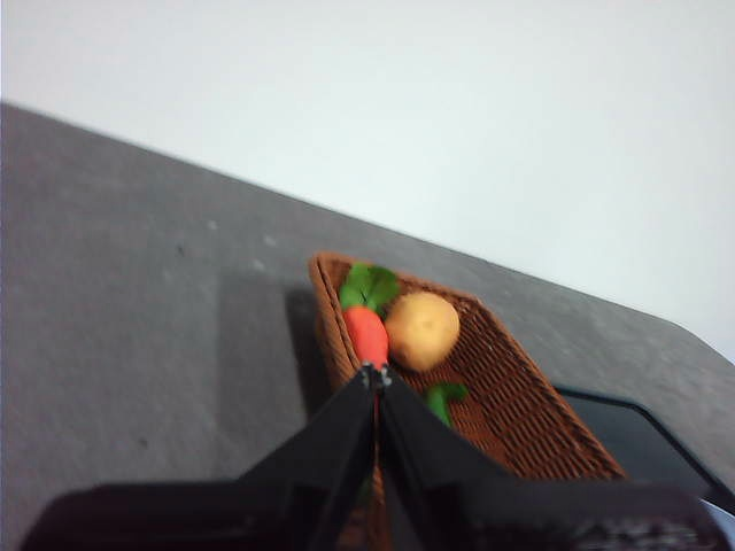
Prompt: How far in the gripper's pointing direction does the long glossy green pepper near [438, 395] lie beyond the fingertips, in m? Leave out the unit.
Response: 0.228

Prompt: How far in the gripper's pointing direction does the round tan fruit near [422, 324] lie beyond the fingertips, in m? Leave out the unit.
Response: 0.264

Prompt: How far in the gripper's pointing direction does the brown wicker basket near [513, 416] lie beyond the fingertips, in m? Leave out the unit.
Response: 0.240

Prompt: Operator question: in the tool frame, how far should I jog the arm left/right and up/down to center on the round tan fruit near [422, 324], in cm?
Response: right: 3.7, down: 11.1

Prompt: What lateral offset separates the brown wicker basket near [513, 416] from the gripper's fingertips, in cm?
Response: right: 11.1

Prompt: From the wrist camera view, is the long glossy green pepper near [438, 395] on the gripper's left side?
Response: No.

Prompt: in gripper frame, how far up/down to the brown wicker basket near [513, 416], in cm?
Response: down: 18.1

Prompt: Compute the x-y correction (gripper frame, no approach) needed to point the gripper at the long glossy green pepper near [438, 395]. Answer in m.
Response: right: 0.047, down: 0.154

